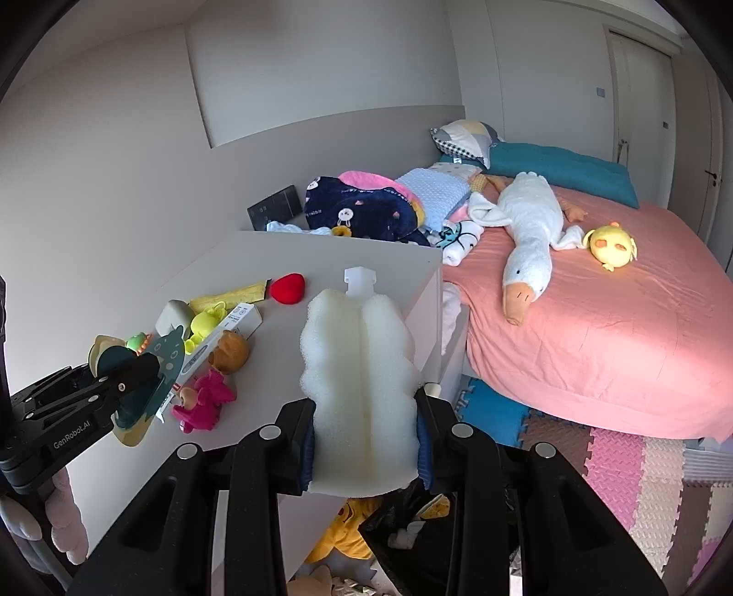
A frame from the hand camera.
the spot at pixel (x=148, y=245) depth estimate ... 17 inches
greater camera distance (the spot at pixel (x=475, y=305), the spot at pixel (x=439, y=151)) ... the spot at pixel (x=439, y=151)
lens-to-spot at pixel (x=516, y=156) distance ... 56 inches
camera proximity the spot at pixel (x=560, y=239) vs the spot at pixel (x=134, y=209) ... the spot at pixel (x=134, y=209)
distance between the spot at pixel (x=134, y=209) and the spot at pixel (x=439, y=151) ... 72 inches
